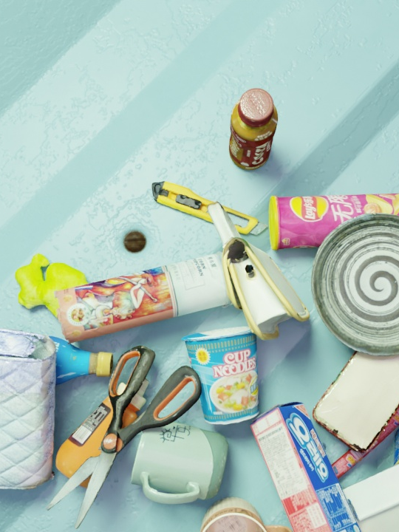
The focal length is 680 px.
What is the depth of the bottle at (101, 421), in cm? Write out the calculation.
Edges: (56, 468), (148, 382)
Physical span across the line of sight ≈ 15.8 cm
Apparent span = sqrt((148 - 56)^2 + (468 - 382)^2) = 126 px
Distance = focal length * physical span / apparent span = 680 * 15.8 / 126 = 85.3 cm
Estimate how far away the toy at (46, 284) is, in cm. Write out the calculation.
Edges: (67, 264), (25, 307)
Physical span across the line of sight ≈ 7.9 cm
Apparent span = sqrt((67 - 25)^2 + (307 - 264)^2) = 60 px
Distance = focal length * physical span / apparent span = 680 * 7.9 / 60 = 89.5 cm
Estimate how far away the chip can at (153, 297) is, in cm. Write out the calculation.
Edges: (58, 318), (225, 278)
Physical span across the line of sight ≈ 21.6 cm
Apparent span = sqrt((225 - 58)^2 + (318 - 278)^2) = 172 px
Distance = focal length * physical span / apparent span = 680 * 21.6 / 172 = 85.4 cm
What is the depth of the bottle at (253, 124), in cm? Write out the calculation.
Edges: (255, 88), (251, 170)
Physical span across the line of sight ≈ 10.3 cm
Apparent span = sqrt((255 - 251)^2 + (170 - 88)^2) = 82 px
Distance = focal length * physical span / apparent span = 680 * 10.3 / 82 = 85.4 cm
